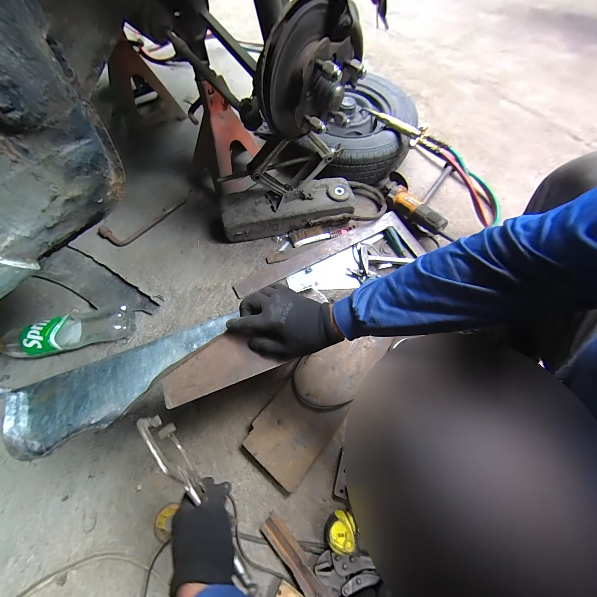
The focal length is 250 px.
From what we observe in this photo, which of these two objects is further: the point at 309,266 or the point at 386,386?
the point at 309,266

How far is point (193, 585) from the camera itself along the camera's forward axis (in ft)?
0.878

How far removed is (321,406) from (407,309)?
0.373 metres

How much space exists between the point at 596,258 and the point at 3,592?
3.524 ft

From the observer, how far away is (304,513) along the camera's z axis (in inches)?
22.14

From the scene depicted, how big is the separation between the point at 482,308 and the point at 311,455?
0.485 m

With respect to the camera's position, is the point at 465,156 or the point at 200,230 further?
the point at 465,156

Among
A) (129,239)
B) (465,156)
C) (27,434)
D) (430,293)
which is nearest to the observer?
(430,293)

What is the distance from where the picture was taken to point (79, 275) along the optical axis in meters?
0.774

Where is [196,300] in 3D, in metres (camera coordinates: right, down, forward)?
(-0.306, 0.006, 0.762)

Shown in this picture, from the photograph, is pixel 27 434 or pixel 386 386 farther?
pixel 386 386

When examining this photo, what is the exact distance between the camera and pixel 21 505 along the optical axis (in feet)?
1.826

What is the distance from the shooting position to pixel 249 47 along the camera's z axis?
134.3cm

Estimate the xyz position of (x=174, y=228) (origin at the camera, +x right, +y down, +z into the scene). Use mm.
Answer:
(-426, -240, 870)

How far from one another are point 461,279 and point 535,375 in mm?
444

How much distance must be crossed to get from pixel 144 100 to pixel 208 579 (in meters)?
1.465

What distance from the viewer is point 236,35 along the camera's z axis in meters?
1.323

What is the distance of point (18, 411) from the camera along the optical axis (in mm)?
408

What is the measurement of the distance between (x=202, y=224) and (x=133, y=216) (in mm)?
239

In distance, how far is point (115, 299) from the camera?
0.736m

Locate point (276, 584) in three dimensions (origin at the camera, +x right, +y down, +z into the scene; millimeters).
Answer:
(-45, 589, 522)

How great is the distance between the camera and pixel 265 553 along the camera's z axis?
53.4cm

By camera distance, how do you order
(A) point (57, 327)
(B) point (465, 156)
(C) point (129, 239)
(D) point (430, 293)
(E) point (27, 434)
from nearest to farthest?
(D) point (430, 293), (E) point (27, 434), (A) point (57, 327), (C) point (129, 239), (B) point (465, 156)
